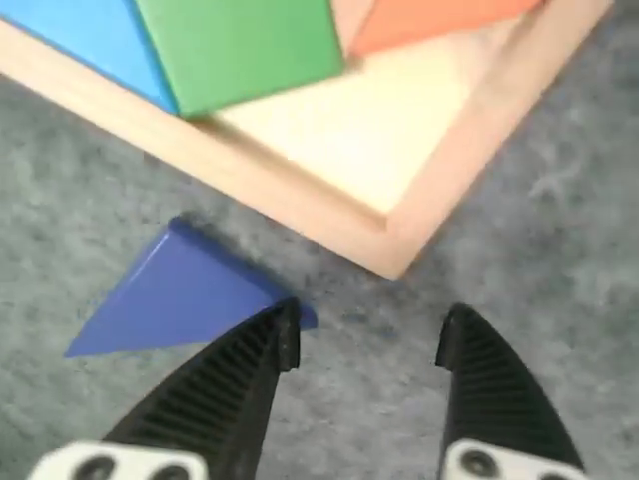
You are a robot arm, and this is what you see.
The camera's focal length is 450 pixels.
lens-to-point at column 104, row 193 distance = 11 cm
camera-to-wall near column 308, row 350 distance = not in view
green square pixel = column 241, row 40
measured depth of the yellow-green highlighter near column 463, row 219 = not visible
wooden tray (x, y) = column 480, row 130
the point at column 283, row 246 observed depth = 12 cm
